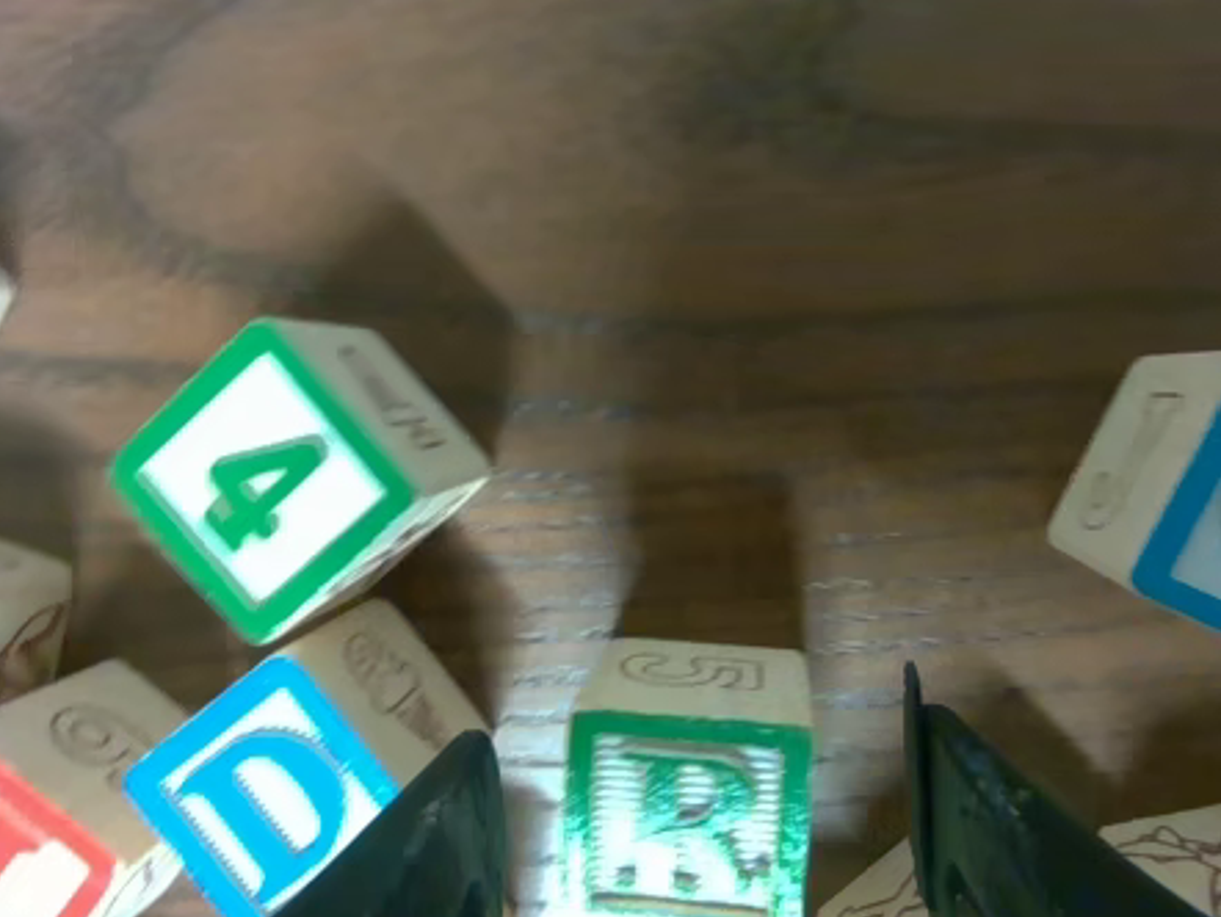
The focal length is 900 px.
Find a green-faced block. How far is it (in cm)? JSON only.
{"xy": [686, 813], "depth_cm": 10.8}
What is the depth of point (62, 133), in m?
0.139
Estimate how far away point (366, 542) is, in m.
0.109
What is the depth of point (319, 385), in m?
0.109
